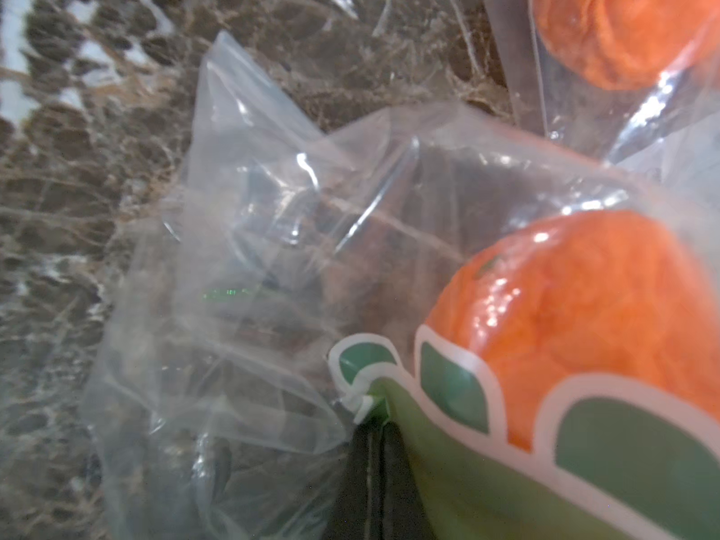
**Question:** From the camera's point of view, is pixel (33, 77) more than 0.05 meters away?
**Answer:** yes

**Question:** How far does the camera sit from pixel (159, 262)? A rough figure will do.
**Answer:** 0.09 meters

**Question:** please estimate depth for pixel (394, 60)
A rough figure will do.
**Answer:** 0.11 meters

